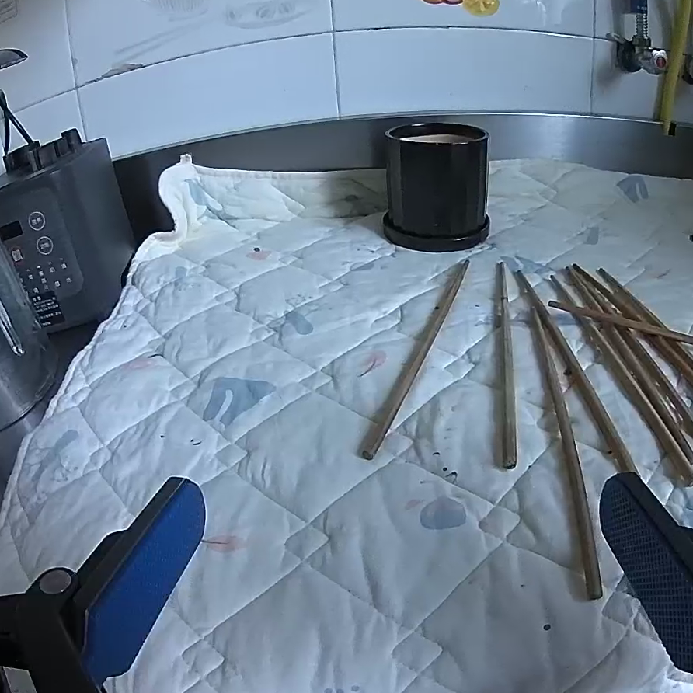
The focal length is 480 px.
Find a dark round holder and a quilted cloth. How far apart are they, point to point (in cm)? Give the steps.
Dark round holder: at (436, 165), depth ≈ 41.7 cm
Quilted cloth: at (384, 632), depth ≈ 17.9 cm
Gap in the image plane ≈ 28.8 cm
Depth gap = 41.7 − 17.9 = 23.8 cm
Total distance = √(gap in the image plane² + depth gap²) = √(28.8² + 23.8²) = 37.4 cm
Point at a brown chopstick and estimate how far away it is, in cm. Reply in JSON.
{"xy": [586, 537], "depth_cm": 20.7}
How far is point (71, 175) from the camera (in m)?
0.33
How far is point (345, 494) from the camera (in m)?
0.24
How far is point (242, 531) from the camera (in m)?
0.22
